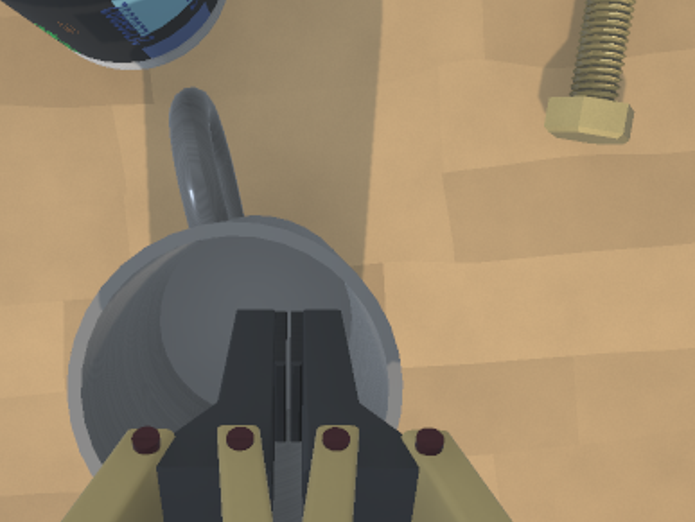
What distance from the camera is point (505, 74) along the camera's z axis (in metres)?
0.28

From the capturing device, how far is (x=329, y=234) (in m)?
0.28

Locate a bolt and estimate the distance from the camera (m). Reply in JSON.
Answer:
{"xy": [600, 58], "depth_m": 0.269}

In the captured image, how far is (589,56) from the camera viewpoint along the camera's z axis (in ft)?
0.89

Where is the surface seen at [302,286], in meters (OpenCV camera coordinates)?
(-0.016, 0.009, 0.281)

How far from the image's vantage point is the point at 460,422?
0.29 metres

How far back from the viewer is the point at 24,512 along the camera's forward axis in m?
0.28

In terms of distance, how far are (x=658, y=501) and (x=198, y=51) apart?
225 mm

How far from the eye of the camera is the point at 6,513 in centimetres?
28.3

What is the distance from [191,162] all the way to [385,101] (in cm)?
11.4

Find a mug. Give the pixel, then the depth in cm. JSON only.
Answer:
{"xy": [196, 305], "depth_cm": 27.9}

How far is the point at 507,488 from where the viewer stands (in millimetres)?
295

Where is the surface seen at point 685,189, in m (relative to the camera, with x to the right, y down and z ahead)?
(0.117, -0.025, 0.292)

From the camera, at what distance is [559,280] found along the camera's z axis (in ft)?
0.96
